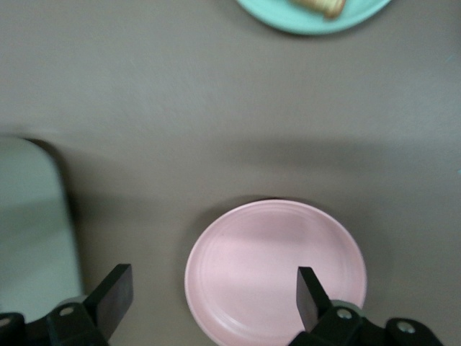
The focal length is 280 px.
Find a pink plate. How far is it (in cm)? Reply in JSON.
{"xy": [243, 262], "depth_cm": 33.1}
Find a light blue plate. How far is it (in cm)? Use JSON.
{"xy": [282, 14], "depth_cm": 27.2}
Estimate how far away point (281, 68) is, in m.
0.29
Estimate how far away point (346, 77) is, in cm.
28.9
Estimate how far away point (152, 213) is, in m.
0.33
